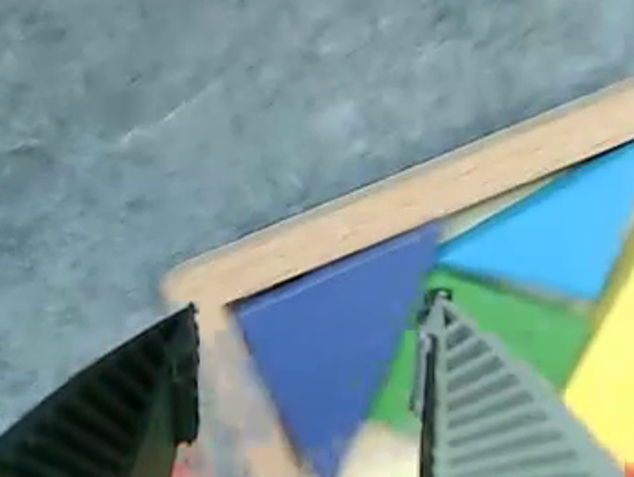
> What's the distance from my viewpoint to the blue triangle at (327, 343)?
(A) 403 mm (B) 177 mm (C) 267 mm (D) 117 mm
(B)
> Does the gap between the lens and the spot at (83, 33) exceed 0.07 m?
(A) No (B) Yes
(B)
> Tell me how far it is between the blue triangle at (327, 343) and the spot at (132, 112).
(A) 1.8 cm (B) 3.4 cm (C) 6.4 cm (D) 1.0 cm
(C)
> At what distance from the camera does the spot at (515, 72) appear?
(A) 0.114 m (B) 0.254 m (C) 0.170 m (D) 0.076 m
(C)
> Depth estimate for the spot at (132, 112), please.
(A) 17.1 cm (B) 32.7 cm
(A)
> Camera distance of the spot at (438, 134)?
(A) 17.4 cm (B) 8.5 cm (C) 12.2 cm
(A)
